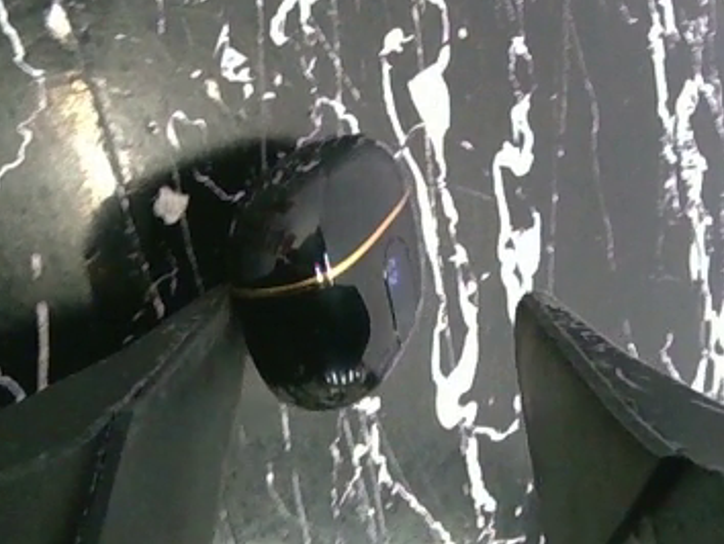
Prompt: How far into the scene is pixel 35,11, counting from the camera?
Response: 12.2 cm

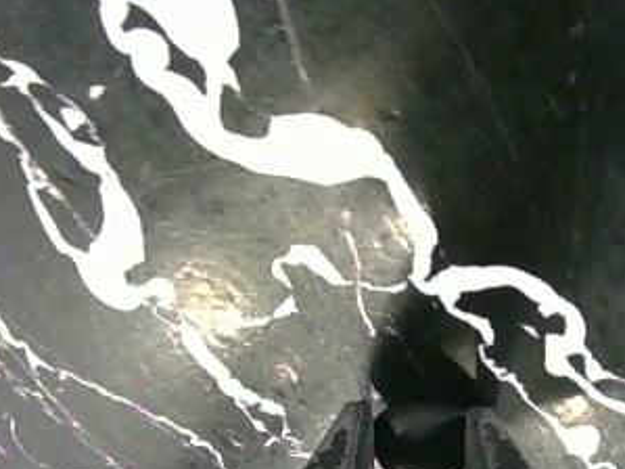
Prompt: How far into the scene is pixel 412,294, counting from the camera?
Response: 14.2 cm

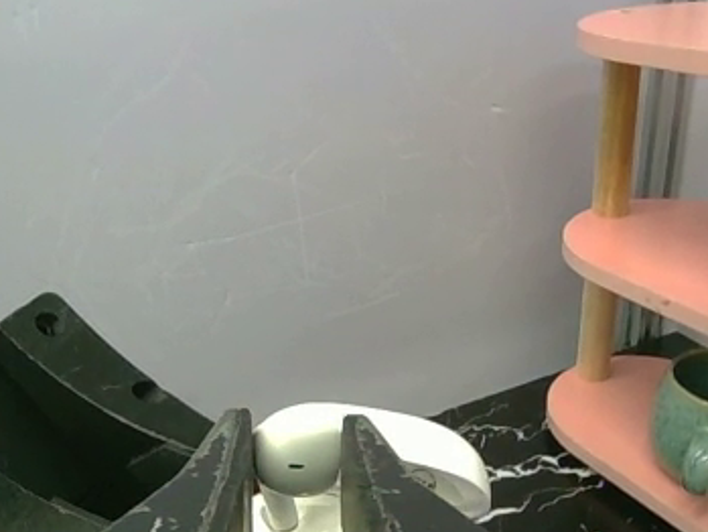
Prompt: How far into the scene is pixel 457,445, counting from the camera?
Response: 15.9 cm

